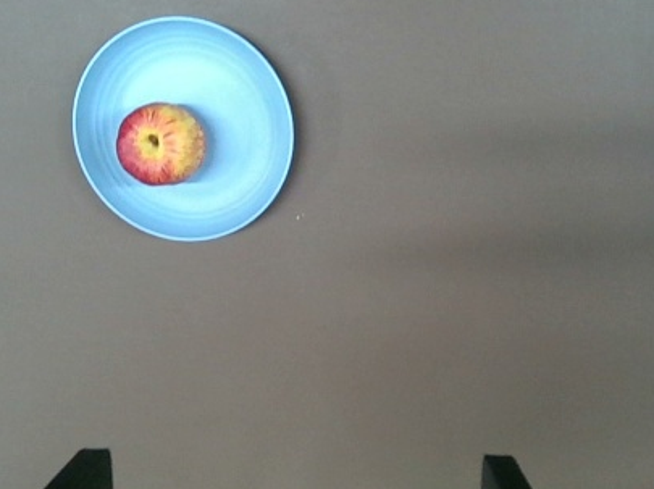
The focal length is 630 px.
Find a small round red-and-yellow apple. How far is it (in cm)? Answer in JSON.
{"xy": [162, 142], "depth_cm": 52.3}
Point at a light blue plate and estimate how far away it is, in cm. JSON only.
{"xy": [191, 62], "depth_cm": 56.1}
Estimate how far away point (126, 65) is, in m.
0.561
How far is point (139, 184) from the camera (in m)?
0.593
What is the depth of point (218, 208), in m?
0.592
